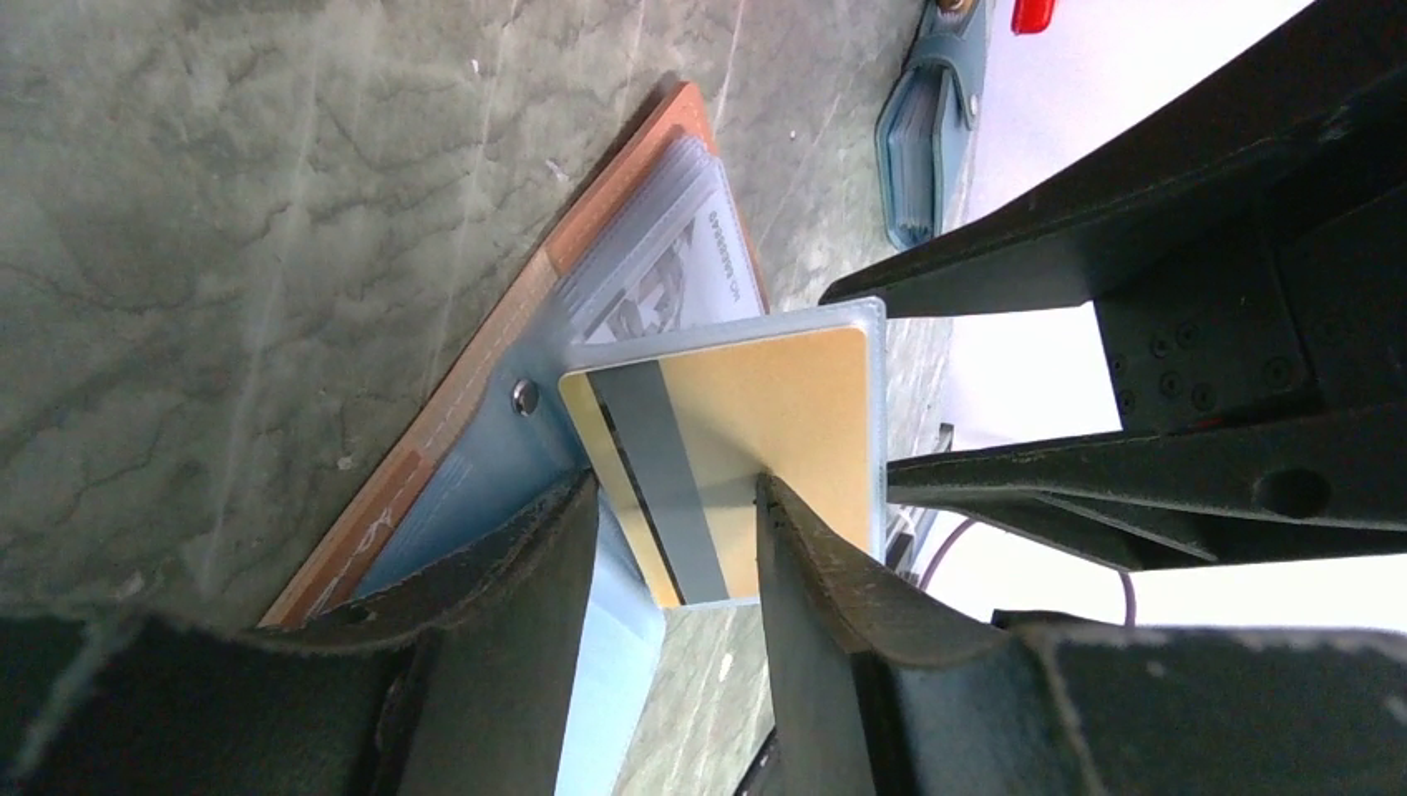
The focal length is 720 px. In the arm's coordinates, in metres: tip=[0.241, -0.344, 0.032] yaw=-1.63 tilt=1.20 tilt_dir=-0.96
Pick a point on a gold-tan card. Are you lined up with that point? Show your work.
Gold-tan card: pixel (705, 418)
Where the gripper would land if lowered straight down: (672, 486)
Gap right in the picture ≈ -0.006 m, after correcting for the viewing angle (in raw pixels, the point is right of the landing spot)
Gap up in the picture ≈ 0.018 m
Picture right, in the arm's axes = (cos(yaw), sin(yaw)) = (cos(-1.63), sin(-1.63)) = (-0.059, -0.998)
Picture up, in the arm's axes = (-sin(yaw), cos(yaw)) = (0.998, -0.059)
Move = gap right × picture right + gap up × picture up = -0.006 × (-0.059, -0.998) + 0.018 × (0.998, -0.059) = (0.018, 0.005) m
Target = tip + move = (0.241, -0.344) + (0.018, 0.005) = (0.259, -0.339) m
Distance to move = √(0.018² + 0.005²) = 0.019 m
Lined up (within 0.02 m)? 0.019 < 0.02, so yes
